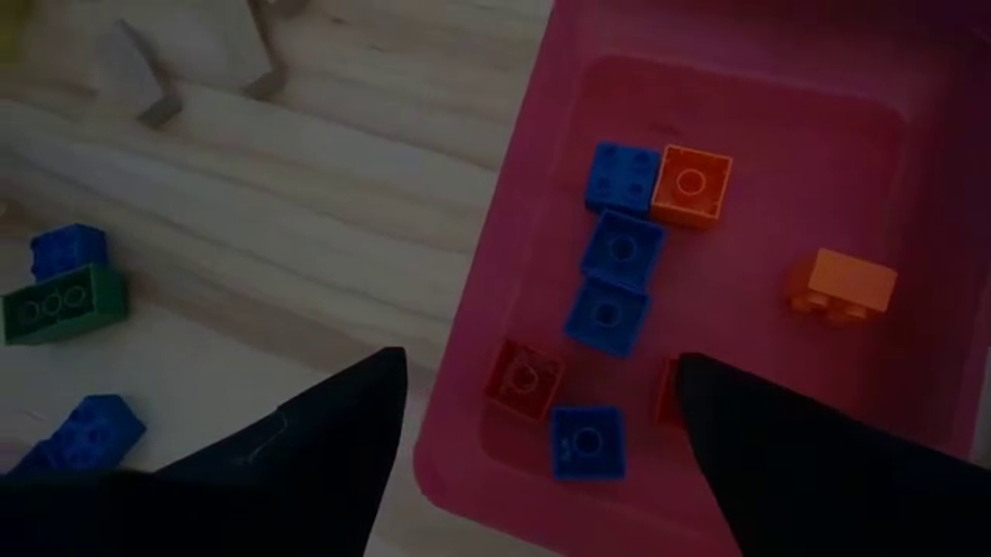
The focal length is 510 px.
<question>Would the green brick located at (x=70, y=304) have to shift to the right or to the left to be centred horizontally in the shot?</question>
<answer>right</answer>
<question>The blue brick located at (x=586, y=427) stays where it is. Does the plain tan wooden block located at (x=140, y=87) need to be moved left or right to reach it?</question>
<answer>right</answer>
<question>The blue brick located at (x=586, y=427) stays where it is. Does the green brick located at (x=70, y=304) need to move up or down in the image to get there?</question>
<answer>down</answer>
